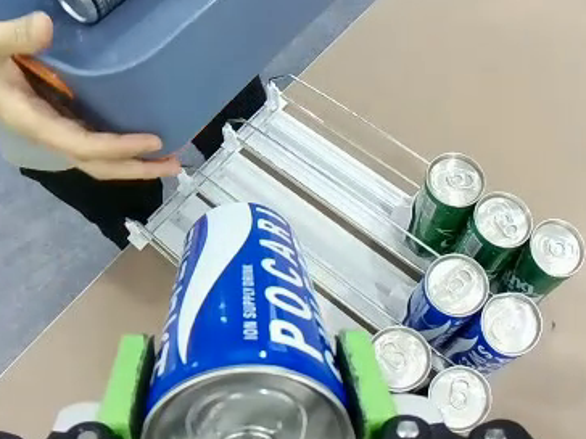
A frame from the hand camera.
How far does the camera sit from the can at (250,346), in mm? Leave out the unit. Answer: 120
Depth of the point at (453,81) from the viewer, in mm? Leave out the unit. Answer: 698
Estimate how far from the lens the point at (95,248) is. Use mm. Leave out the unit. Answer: 1555
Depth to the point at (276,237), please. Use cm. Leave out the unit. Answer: 18.5
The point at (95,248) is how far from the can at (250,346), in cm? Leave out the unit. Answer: 153.5
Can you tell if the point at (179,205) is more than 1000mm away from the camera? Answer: No.
